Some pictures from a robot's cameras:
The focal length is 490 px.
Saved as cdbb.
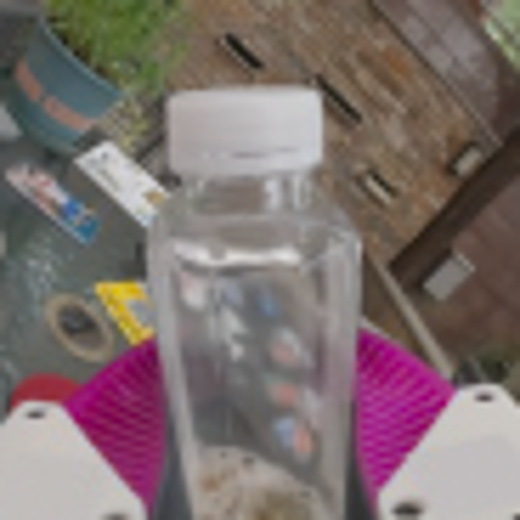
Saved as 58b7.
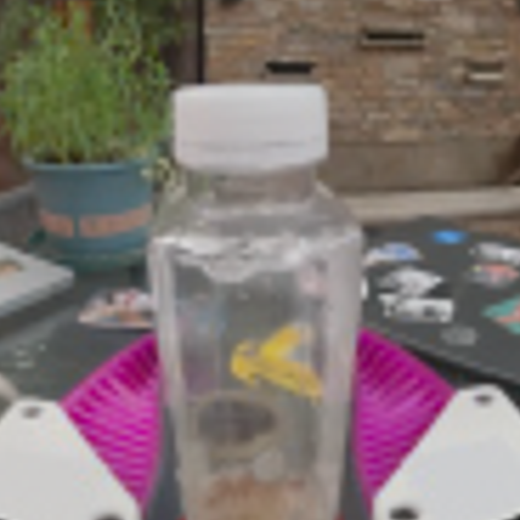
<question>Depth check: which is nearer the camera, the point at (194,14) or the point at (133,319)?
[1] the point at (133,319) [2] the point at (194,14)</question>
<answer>1</answer>
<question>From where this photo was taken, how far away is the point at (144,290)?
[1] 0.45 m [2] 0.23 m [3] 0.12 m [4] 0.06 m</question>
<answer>1</answer>
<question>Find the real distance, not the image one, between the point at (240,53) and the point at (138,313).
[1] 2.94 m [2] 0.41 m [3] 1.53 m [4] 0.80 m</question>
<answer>1</answer>
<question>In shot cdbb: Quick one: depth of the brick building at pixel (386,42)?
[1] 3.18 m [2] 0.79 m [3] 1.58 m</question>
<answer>1</answer>
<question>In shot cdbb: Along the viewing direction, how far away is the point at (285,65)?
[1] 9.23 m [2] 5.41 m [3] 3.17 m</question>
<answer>3</answer>
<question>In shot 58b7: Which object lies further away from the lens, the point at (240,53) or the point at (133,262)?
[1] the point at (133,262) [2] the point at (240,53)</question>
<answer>2</answer>
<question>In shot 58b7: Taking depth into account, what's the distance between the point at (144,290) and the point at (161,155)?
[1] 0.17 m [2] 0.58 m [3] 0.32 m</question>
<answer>1</answer>
